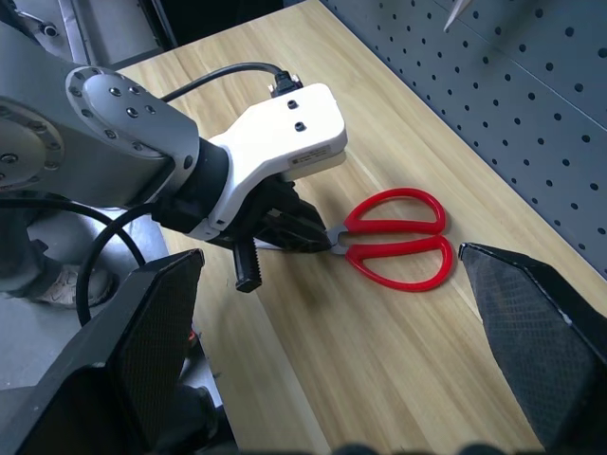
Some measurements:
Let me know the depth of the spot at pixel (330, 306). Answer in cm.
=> 28 centimetres.
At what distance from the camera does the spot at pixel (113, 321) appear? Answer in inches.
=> Depth: 3 inches.
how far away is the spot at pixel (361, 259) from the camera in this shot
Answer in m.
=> Approximately 0.30 metres.
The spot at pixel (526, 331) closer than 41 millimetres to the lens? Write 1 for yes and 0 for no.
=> 0
